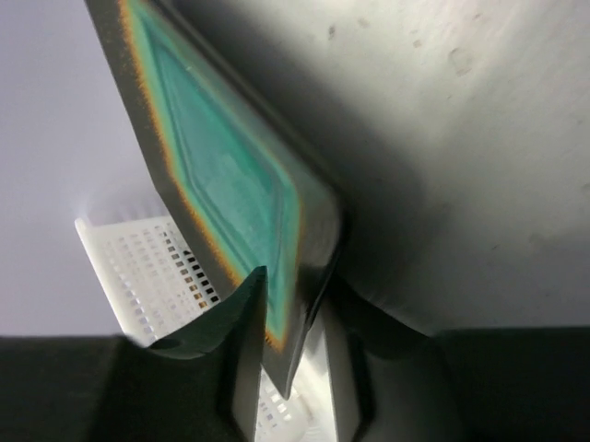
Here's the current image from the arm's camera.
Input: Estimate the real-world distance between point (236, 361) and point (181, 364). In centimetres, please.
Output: 3.7 cm
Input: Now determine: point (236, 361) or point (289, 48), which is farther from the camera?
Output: point (289, 48)
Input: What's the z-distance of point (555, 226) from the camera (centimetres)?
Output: 6.1 cm
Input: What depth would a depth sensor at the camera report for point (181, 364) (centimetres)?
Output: 4.4 cm
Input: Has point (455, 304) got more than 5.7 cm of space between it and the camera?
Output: yes
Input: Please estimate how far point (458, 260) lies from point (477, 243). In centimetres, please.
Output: 0.8 cm
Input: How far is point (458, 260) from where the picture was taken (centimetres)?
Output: 8.5 cm
